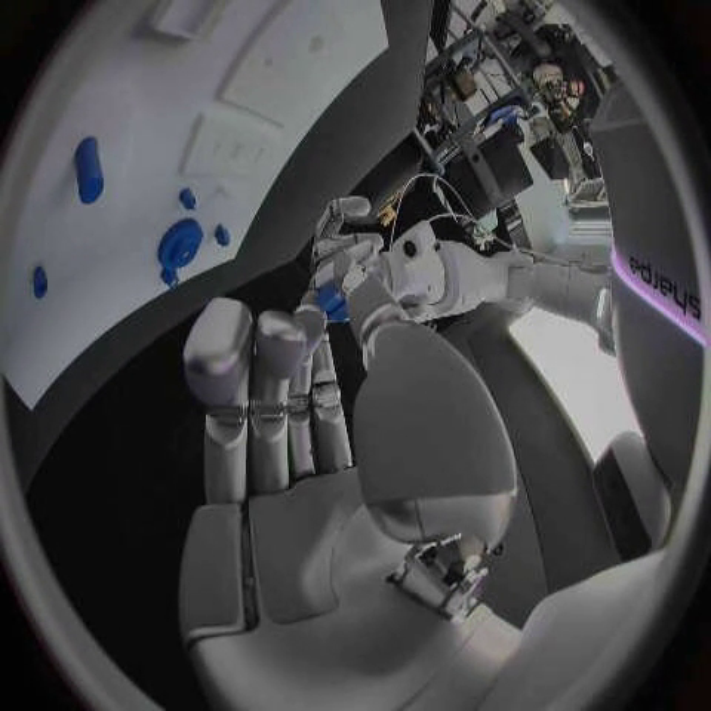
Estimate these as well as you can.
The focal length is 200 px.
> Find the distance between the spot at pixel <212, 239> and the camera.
around 23.6 cm
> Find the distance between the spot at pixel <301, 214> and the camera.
around 45.6 cm
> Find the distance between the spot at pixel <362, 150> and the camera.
around 38.0 cm
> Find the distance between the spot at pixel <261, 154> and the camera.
around 18.2 cm
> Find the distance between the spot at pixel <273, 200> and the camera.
around 30.1 cm
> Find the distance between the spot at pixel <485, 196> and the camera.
around 76.1 cm
